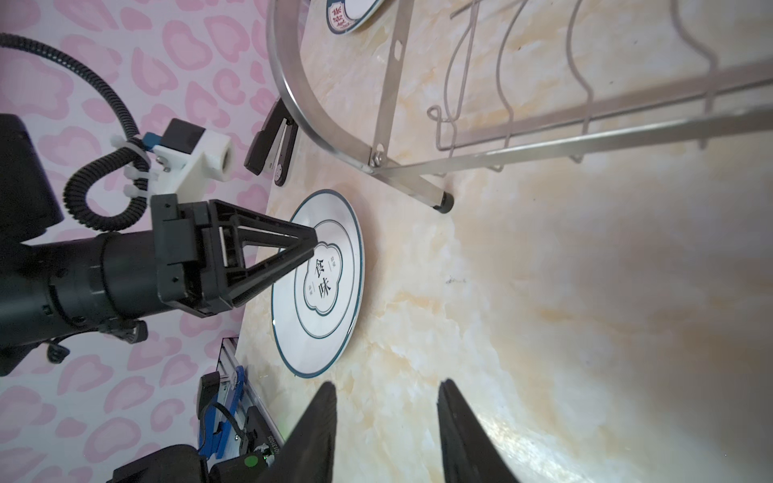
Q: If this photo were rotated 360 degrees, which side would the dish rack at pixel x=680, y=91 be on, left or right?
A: right
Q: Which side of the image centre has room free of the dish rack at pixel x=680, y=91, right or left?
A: left
